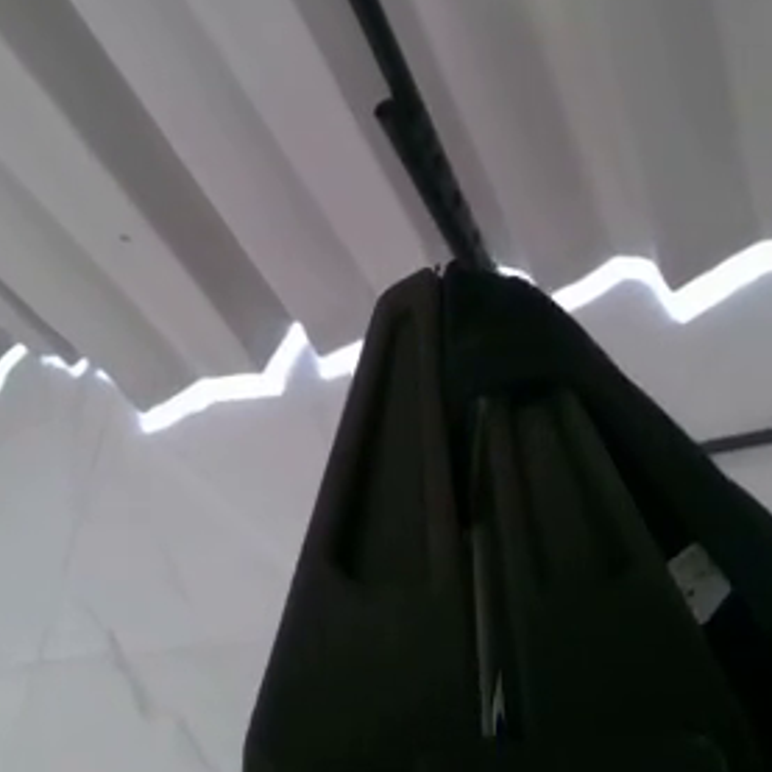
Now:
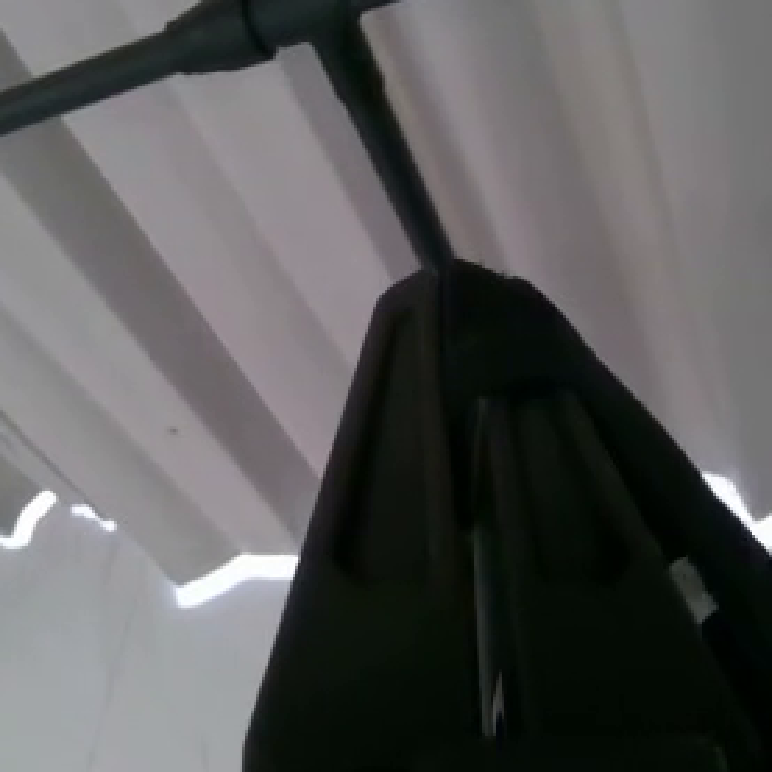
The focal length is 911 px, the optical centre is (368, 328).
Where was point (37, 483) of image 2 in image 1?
[9, 332]
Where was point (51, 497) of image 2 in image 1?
[23, 349]
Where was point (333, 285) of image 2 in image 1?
[266, 73]
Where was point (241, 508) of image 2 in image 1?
[200, 330]
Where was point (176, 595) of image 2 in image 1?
[141, 421]
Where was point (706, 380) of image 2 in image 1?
[621, 156]
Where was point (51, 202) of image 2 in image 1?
out of view
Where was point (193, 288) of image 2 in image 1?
[136, 82]
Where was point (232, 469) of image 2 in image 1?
[187, 283]
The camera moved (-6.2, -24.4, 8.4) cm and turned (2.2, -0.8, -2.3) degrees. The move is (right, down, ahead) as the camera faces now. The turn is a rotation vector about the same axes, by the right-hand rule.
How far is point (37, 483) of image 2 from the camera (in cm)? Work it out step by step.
Match in image 1: (9, 332)
Lens distortion: small
Corrected for the turn = (9, 332) rotated by (-2.2, 0.8, 2.3) degrees = (23, 353)
Shift in y = 353 - 483 = -130 px
Pixels from centre = 353 - 328 = 25 px
Depth = (focal length * move down - pixels from centre * move ahead) / shift = (911 * (-24.4) - 25 * 8.4) / (-130) = (-22228.4 - 210) / (-130) = -22438.4 / (-130) = 172.6 cm
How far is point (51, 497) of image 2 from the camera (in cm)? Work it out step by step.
Match in image 1: (23, 349)
Lens distortion: small
Corrected for the turn = (23, 349) rotated by (-2.2, 0.8, 2.3) degrees = (36, 370)
Shift in y = 370 - 497 = -127 px
Pixels from centre = 370 - 328 = 42 px
Depth = (focal length * move down - pixels from centre * move ahead) / shift = (911 * (-24.4) - 42 * 8.4) / (-127) = (-22228.4 - 352.8) / (-127) = -22581.2 / (-127) = 177.8 cm
